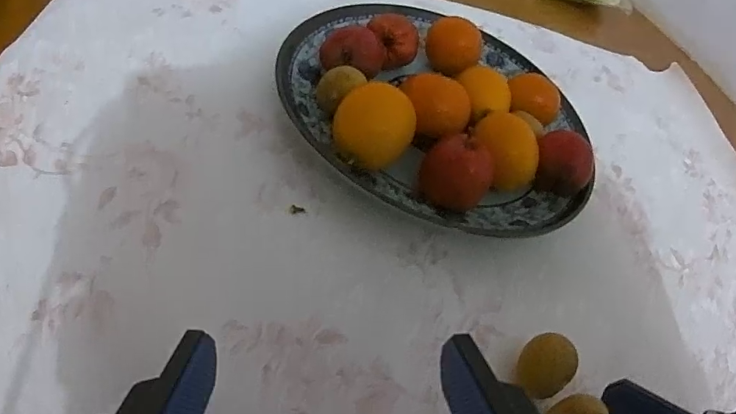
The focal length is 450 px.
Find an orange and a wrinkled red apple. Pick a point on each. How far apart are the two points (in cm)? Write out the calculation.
Orange: at (374, 120), depth: about 17.2 cm
Wrinkled red apple: at (456, 170), depth: about 17.1 cm
Difference in the image plane: about 3.7 cm
Depth difference = 17.2 - 17.1 = 0.1 cm
Straight-line distance = sqrt(difference in the image plane^2 + depth difference^2) = sqrt(3.7^2 + 0.1^2) = 3.7 cm
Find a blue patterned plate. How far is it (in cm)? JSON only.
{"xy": [505, 214], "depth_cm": 19.1}
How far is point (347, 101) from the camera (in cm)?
17.5
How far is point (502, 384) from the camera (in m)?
0.090
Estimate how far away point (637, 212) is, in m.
0.224
